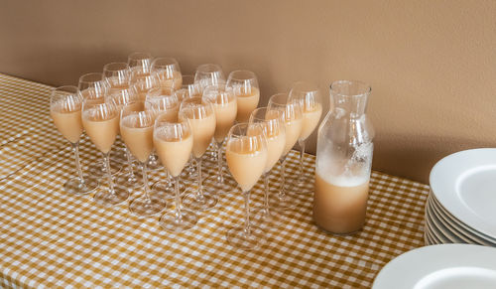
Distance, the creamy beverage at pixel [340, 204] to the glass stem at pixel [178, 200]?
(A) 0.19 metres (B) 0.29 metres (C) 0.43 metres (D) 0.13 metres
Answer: (B) 0.29 metres
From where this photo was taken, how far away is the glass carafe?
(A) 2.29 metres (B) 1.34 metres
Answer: (B) 1.34 metres
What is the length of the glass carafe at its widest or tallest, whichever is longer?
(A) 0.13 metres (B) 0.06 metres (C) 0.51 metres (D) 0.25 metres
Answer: (D) 0.25 metres
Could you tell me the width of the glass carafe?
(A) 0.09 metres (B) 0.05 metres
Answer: (A) 0.09 metres
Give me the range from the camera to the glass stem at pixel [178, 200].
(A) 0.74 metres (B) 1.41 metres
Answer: (B) 1.41 metres
